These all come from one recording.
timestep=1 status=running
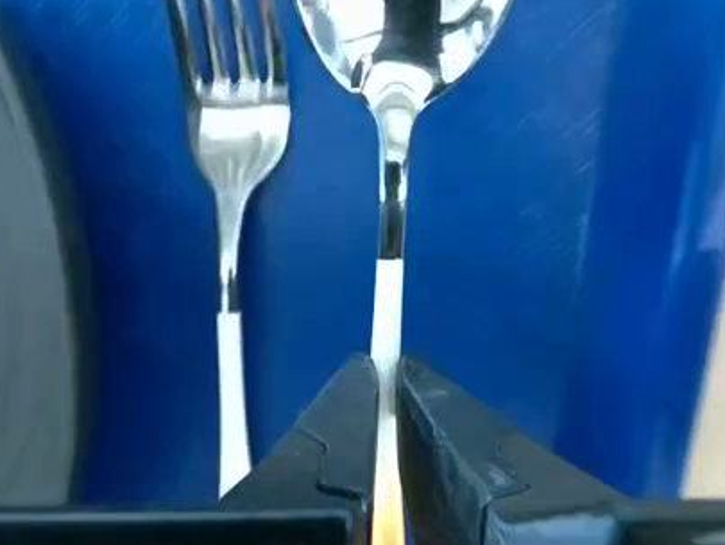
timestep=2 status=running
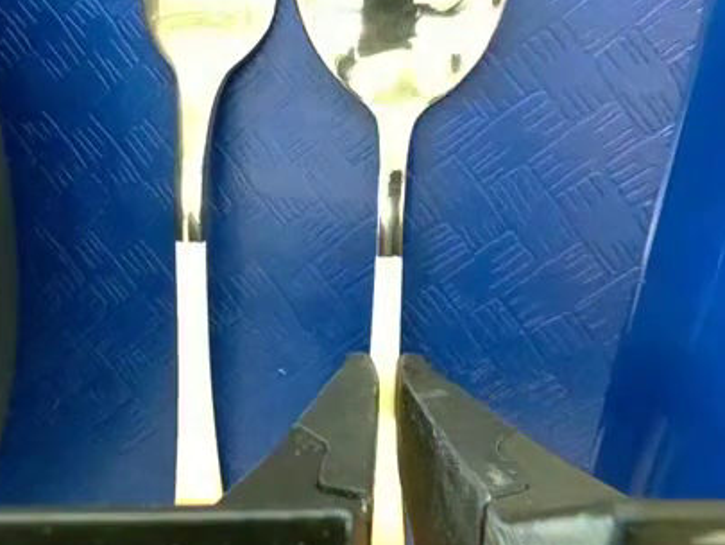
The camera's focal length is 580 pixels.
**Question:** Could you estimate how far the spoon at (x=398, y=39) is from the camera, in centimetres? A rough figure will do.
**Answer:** 9cm

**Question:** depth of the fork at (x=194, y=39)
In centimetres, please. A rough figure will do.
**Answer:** 10cm

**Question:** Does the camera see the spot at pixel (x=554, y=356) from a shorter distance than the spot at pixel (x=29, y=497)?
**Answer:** yes

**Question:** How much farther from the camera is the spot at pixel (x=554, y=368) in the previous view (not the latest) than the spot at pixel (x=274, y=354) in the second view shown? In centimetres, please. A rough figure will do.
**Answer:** 3cm

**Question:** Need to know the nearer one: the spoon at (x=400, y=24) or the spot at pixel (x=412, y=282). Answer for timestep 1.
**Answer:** the spoon at (x=400, y=24)

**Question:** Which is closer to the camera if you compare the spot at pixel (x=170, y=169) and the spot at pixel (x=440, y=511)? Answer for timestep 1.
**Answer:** the spot at pixel (x=440, y=511)

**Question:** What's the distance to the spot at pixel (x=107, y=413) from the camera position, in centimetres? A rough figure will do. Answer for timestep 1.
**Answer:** 15cm

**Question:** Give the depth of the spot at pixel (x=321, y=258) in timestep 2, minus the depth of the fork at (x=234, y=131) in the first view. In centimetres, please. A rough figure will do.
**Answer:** -3cm

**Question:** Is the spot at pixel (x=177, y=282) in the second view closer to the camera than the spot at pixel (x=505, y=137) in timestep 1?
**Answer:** yes

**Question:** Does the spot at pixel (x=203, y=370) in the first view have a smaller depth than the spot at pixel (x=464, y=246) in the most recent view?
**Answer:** no

